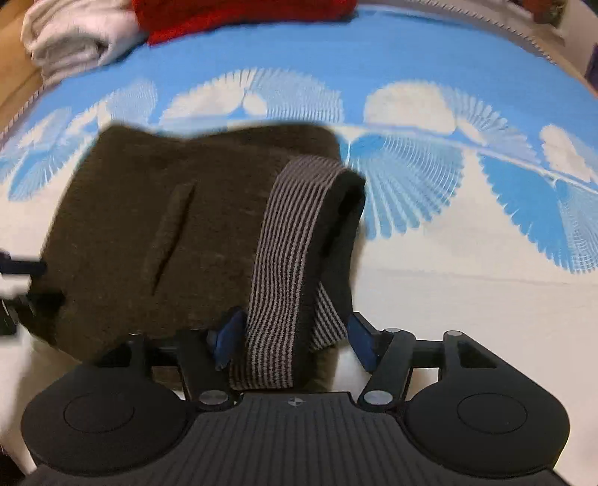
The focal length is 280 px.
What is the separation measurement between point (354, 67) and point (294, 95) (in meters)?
0.13

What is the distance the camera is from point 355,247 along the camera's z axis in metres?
0.24

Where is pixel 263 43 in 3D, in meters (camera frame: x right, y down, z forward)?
(-0.069, -0.432, 0.462)

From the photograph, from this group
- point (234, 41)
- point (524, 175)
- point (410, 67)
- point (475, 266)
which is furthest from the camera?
point (234, 41)

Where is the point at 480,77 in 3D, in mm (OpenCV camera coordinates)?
(360, -338, 377)

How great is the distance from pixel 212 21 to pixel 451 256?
754 mm

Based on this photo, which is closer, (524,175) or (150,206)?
(150,206)

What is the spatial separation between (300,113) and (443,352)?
1.091 feet

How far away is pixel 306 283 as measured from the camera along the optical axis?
149 mm

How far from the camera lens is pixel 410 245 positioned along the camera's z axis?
23.5cm

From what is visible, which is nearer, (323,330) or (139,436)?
(139,436)

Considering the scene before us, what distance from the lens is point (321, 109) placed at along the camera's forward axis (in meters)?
0.33

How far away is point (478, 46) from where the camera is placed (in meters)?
0.46

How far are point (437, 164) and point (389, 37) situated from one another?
1.367ft

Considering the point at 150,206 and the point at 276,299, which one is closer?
the point at 276,299

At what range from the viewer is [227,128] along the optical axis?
329mm

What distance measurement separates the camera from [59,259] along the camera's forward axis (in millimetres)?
187

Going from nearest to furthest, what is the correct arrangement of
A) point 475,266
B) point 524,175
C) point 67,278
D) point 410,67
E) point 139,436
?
point 139,436
point 67,278
point 475,266
point 524,175
point 410,67

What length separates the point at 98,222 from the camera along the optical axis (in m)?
0.20

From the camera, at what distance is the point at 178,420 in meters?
0.05

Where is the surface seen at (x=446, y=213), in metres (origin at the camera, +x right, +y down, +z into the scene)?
(0.149, -0.038, 0.248)

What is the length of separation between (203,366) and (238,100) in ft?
1.27

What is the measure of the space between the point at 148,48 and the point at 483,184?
0.87 m
